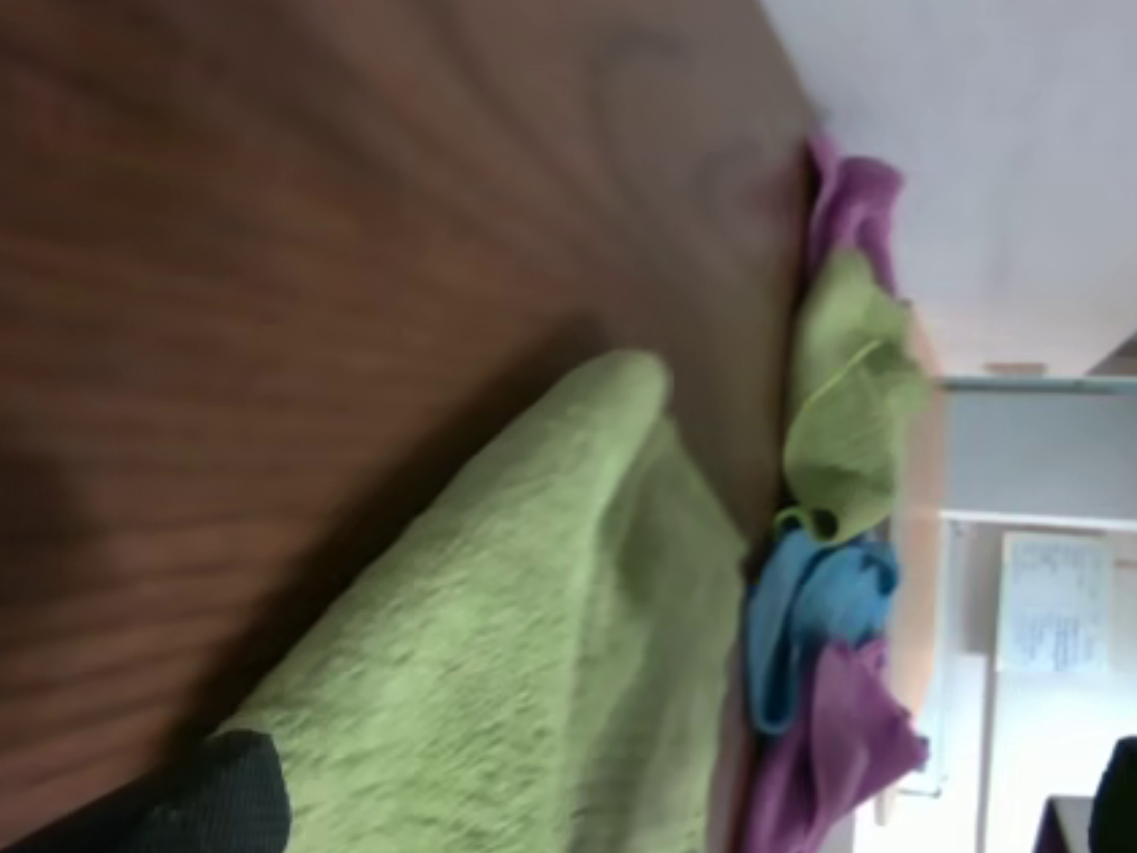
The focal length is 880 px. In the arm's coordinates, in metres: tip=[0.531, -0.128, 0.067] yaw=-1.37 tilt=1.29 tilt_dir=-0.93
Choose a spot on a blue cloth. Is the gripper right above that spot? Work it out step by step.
Blue cloth: at (821, 591)
Where the gripper would land: (134, 704)
Offset right in the image ≈ 0.443 m
Offset up in the image ≈ -0.056 m, after correcting for the viewing angle (in raw pixels, the point is above the landing spot)
Image right, in the arm's axes = (cos(yaw), sin(yaw)) = (cos(-1.37), sin(-1.37)) = (0.199, -0.980)
Image up, in the arm's axes = (-sin(yaw), cos(yaw)) = (0.980, 0.199)
Move = offset right × image right + offset up × image up = 0.443 × (0.199, -0.980) + (-0.056) × (0.980, 0.199) = (0.033, -0.445) m
Goal = tip + move = (0.531, -0.128) + (0.033, -0.445) = (0.564, -0.573) m
Distance to move = √(0.033² + (-0.445)²) = 0.446 m
Lined up (within 0.02 m)? 0.446 ≥ 0.02, so no
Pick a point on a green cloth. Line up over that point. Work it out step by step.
Green cloth: at (856, 380)
Where the gripper would land: (134, 704)
Offset right in the image ≈ 0.441 m
Offset up in the image ≈ 0.070 m
Image right, in the arm's axes = (cos(yaw), sin(yaw)) = (cos(-1.37), sin(-1.37)) = (0.199, -0.980)
Image up, in the arm's axes = (-sin(yaw), cos(yaw)) = (0.980, 0.199)
Move = offset right × image right + offset up × image up = 0.441 × (0.199, -0.980) + 0.070 × (0.980, 0.199) = (0.156, -0.418) m
Goal = tip + move = (0.531, -0.128) + (0.156, -0.418) = (0.687, -0.546) m
Distance to move = √(0.156² + (-0.418)²) = 0.446 m
Lined up before moving (within 0.02 m)? 0.446 ≥ 0.02, so no
